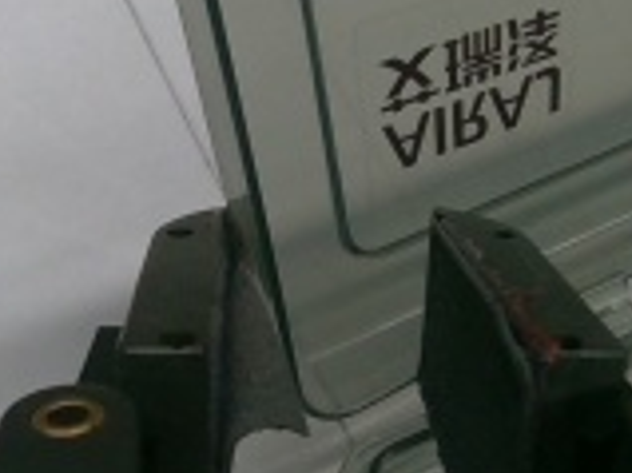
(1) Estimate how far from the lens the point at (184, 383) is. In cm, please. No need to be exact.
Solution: The point at (184, 383) is at a depth of 8 centimeters.
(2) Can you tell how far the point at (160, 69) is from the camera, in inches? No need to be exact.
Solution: The distance from the camera to the point at (160, 69) is 7 inches.
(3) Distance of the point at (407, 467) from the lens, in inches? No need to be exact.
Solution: Measured from the camera, the point at (407, 467) is 6 inches away.
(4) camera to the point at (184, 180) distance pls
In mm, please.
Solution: Measured from the camera, the point at (184, 180) is 159 millimeters away.
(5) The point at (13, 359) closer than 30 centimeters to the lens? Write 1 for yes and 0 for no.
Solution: 1
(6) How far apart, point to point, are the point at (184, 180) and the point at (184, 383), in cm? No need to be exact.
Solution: The distance of the point at (184, 180) from the point at (184, 383) is about 9 centimeters.
